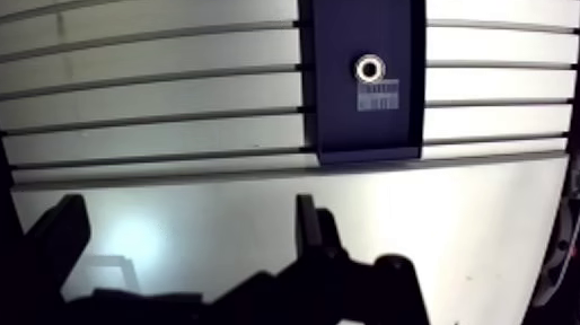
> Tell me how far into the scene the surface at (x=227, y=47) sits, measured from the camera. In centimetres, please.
46.9
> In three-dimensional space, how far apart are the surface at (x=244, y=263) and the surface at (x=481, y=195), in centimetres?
33.5
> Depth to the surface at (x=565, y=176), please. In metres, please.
0.565
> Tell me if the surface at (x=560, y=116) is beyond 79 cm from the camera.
no
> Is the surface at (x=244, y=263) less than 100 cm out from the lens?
yes
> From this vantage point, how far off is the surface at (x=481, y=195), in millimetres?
552
